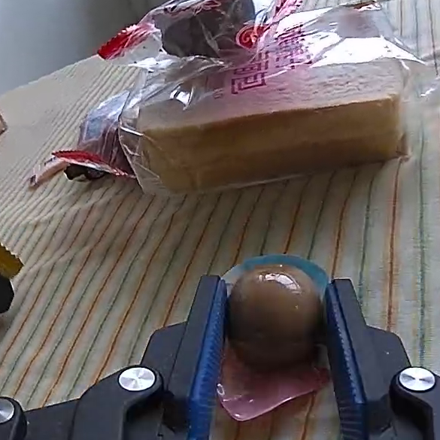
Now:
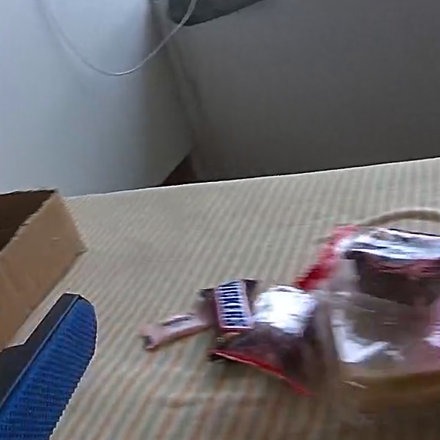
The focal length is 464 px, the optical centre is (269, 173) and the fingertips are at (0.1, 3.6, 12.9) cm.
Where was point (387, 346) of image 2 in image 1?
[175, 95]
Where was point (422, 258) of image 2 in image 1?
out of view
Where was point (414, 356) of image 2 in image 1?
[205, 106]
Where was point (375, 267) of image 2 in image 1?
[168, 19]
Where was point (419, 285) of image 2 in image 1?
[210, 25]
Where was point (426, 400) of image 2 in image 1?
[245, 165]
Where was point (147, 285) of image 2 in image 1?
[47, 138]
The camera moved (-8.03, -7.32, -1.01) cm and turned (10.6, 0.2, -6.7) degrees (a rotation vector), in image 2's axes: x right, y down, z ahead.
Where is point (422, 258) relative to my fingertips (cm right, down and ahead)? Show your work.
Match in image 1: out of view, so can't triangulate
Depth by eye: about 18.2 cm
Right of the camera: about 6.3 cm
Down from the camera: about 3.5 cm
Offset = (right, down, depth) - fingertips = (6.3, 3.5, 18.2) - (0.1, 3.6, 12.9) = (6.2, -0.1, 5.3) cm
Would the fingertips close on that exact spot? no
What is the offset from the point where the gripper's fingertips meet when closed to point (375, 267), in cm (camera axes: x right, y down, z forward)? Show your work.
Match in image 1: (168, 19)
Lens distortion: large, but it mostly cancels out here
With the camera's turn undone = (168, 19) rotated by (-10.6, -0.2, 6.7) degrees = (184, 99)
Shift in x = 184 - 375 = -191 px
Pixels from centre = 184 - 269 = -85 px
Depth = (focal length * move right - pixels from centre * move ahead) / shift = (464 * (-8.03) - (-85) * (-1.01)) / (-191) = (-3725.92 - 85.85) / (-191) = -3811.77 / (-191) = 20.0 cm
Right of the camera: about 4.7 cm
Down from the camera: about 4.2 cm
Offset = (right, down, depth) - fingertips = (4.7, 4.2, 20.0) - (0.1, 3.6, 12.9) = (4.6, 0.6, 7.1) cm
Would the fingertips close on that exact spot? no
